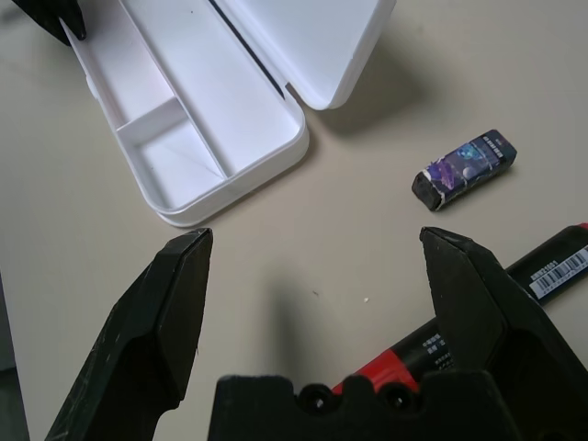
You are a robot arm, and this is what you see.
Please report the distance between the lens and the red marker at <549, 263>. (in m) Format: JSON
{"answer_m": 0.140}
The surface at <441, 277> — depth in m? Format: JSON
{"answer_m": 0.107}
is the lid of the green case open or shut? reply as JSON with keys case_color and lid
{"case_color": "white", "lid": "open"}
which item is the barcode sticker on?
The barcode is on the black and red marker-like cylinder.
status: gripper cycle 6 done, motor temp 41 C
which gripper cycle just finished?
cycle 6
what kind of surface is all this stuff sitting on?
a plain beige tabletop
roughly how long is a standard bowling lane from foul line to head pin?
about 18 m (60 ft)
